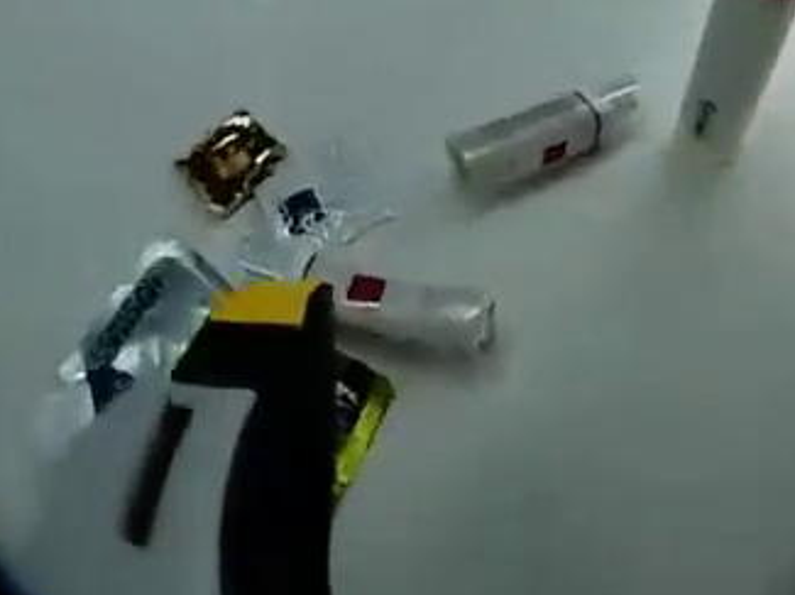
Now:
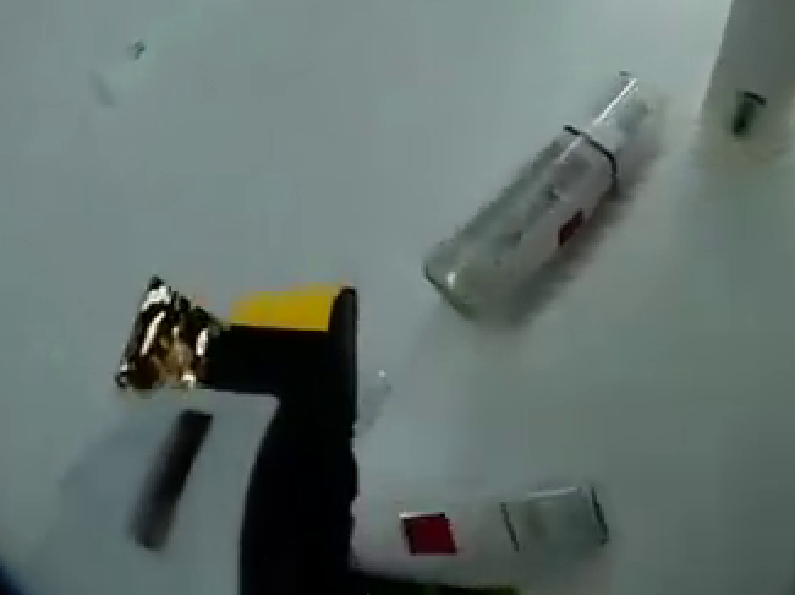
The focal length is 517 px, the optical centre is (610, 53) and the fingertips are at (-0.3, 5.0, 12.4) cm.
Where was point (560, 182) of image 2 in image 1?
[558, 120]
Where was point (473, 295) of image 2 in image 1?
[475, 173]
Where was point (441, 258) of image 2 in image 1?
[461, 140]
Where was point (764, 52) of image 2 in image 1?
[719, 72]
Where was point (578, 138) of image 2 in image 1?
[581, 101]
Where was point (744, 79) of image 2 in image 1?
[704, 91]
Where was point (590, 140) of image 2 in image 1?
[589, 105]
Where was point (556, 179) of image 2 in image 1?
[557, 119]
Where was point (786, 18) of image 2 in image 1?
[737, 48]
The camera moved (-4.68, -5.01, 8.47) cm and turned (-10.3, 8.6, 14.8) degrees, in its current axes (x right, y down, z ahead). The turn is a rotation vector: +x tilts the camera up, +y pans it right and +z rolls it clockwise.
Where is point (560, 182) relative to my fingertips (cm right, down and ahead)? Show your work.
Same point in image 1: (558, 120)
Lens distortion: small
With the camera's turn undone = (558, 120) rotated by (10.3, -8.6, -14.8) degrees = (487, 49)
Shift in y = 49 − 182 = -133 px
Pixels from centre = 49 − 53 = -4 px
Depth = (focal length × move down − pixels from centre × move ahead) ÷ shift = (517 × (-5.01) − (-4) × 8.47) ÷ (-133) = (-2590.17 − (-33.88)) ÷ (-133) = -2556.29 ÷ (-133) = 19.2 cm
Right of the camera = (x − centre x) × depth ÷ focal length = (560 − 610) × 19.2 ÷ 517 = -1.9 cm
Down from the camera = (y − centre y) × depth ÷ focal length = (182 − 53) × 19.2 ÷ 517 = 4.8 cm
Offset = (right, down, depth) − fingertips = (-1.9, 4.8, 19.2) − (-0.3, 5.0, 12.4) = (-1.6, -0.2, 6.8) cm
Is that point where the fingertips would close? no
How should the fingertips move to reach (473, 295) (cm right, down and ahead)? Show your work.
Same point in image 1: (475, 173)
Lens distortion: too large to triangulate
Depth by eye ≈ 15.9 cm
Right of the camera ≈ -4.7 cm
Down from the camera ≈ 8.3 cm
Offset = (right, down, depth) − fingertips = (-4.7, 8.3, 15.9) − (-0.3, 5.0, 12.4) = (-4.4, 3.3, 3.5) cm
Is that point where the fingertips would close? no
